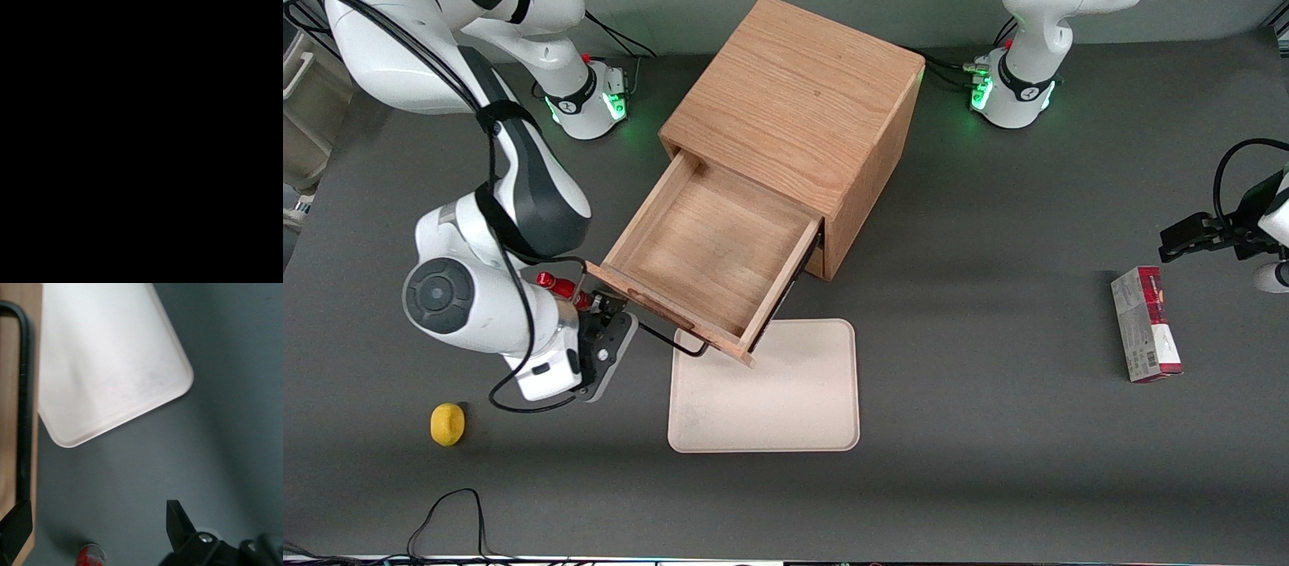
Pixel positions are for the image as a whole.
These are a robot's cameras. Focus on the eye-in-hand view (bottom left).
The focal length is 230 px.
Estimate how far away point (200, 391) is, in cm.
39.5
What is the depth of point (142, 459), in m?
0.416
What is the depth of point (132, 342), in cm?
39.6
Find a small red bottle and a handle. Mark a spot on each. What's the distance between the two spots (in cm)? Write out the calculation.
Small red bottle: at (90, 557), depth: about 41.1 cm
Handle: at (24, 419), depth: about 14.6 cm
Difference across the image: about 24.3 cm
Depth difference = 41.1 - 14.6 = 26.5 cm
Distance = sqrt(difference across the image^2 + depth difference^2) = sqrt(24.3^2 + 26.5^2) = 36.0 cm
